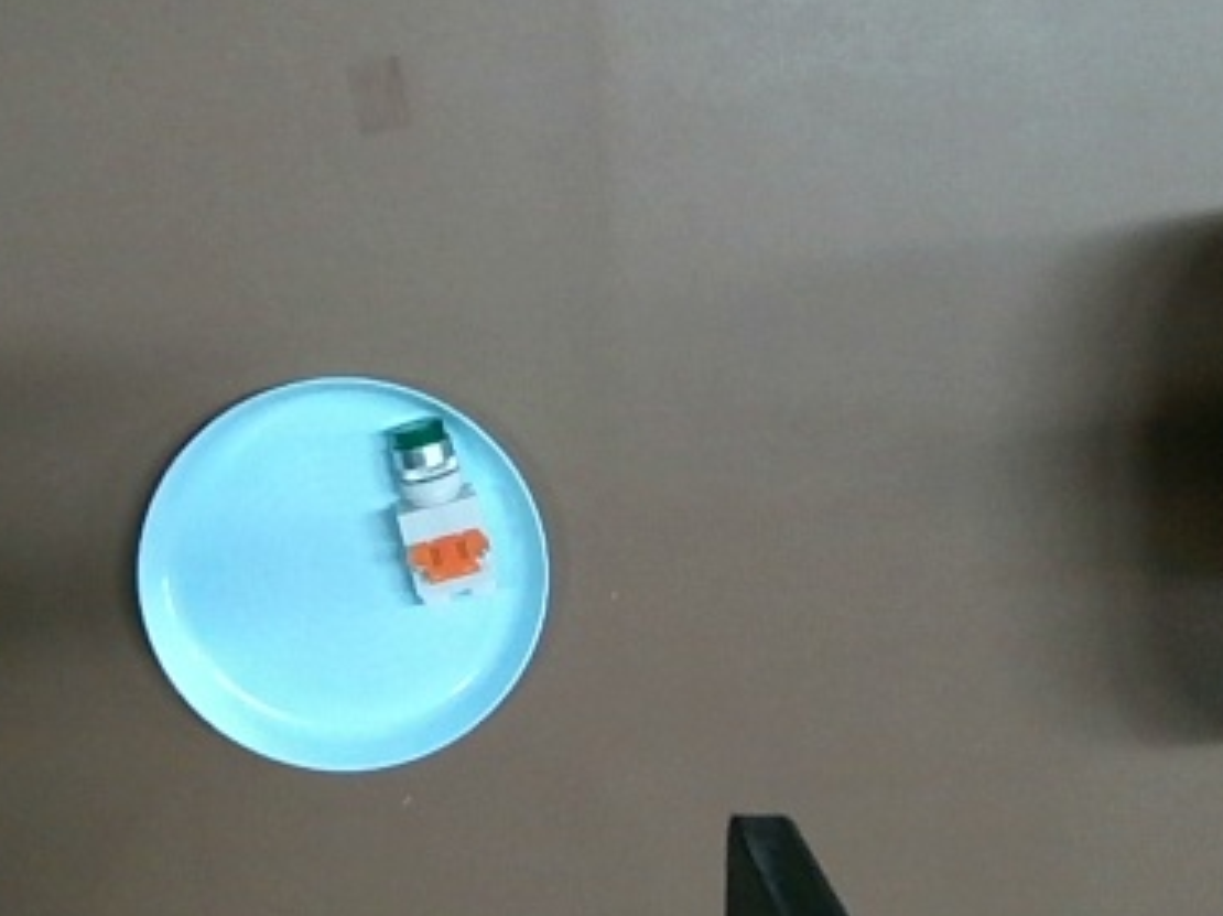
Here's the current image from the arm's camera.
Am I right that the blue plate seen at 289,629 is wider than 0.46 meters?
nope
